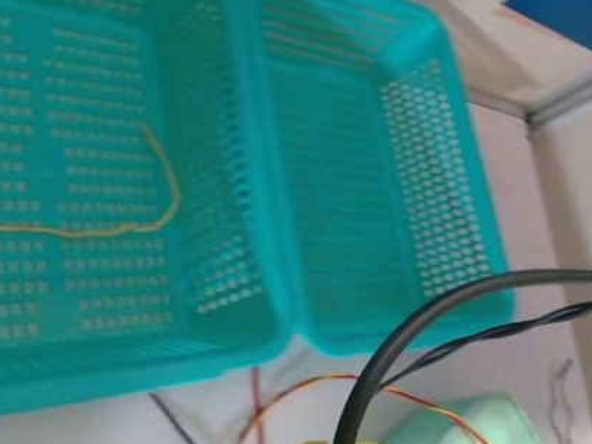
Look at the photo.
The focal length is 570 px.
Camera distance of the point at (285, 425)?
48.4 cm.
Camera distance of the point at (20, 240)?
41.5 cm.
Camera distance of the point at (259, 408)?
47.6 cm.
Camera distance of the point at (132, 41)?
52.0 cm.
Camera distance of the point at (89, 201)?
45.1 cm.
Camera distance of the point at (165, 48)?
51.8 cm.
